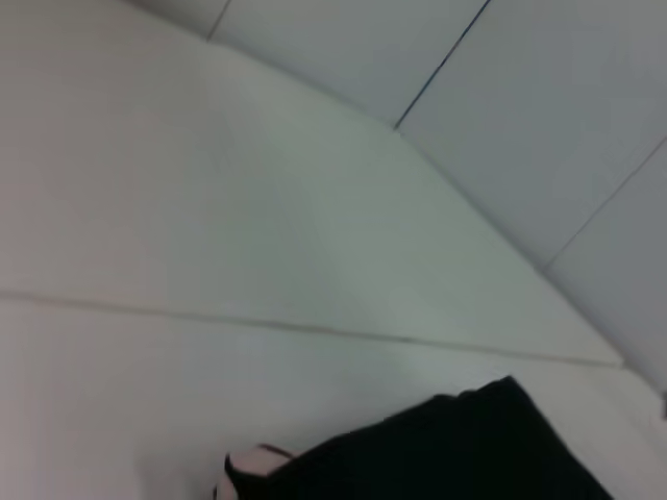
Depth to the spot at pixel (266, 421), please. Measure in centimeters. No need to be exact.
33
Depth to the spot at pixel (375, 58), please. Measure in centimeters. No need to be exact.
103
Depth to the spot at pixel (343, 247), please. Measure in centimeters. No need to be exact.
57
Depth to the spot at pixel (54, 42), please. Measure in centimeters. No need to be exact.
55
